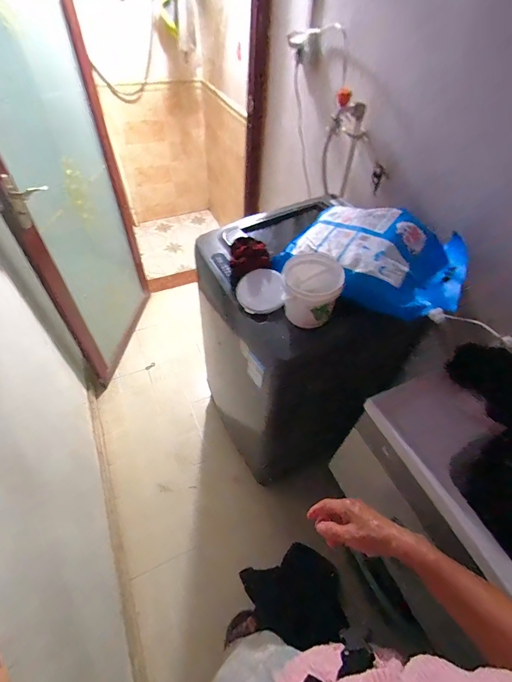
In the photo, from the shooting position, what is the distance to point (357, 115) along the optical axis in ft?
3.17

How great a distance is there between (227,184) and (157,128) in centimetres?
55.1

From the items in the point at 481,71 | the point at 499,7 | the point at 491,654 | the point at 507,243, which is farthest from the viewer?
the point at 507,243

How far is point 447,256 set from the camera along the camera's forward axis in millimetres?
820

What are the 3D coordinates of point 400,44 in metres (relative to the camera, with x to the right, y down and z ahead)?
(0.373, -0.768, 0.837)

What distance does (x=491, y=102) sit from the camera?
23.33 inches

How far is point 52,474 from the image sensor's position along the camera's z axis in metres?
0.91

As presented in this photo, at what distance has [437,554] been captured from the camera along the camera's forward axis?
407 mm

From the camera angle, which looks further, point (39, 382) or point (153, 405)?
point (153, 405)

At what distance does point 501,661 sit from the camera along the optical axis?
34.8 centimetres

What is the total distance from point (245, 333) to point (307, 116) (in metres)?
0.90

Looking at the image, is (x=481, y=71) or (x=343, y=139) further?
(x=343, y=139)

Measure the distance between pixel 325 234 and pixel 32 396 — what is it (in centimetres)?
91.3

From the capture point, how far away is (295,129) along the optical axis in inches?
48.50

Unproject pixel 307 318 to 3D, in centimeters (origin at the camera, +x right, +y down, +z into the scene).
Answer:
(11.2, -4.9, 70.2)

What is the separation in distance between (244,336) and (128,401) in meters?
1.04

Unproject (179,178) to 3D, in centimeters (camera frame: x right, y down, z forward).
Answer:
(-55.3, -118.3, 235.1)

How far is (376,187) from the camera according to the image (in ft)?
3.35

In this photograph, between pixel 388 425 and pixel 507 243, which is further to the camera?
pixel 507 243

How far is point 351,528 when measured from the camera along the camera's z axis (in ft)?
1.52

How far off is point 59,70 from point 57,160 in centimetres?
26.0

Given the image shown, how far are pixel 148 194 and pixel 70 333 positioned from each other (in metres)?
1.60

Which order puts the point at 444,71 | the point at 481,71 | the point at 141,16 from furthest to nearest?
1. the point at 141,16
2. the point at 444,71
3. the point at 481,71
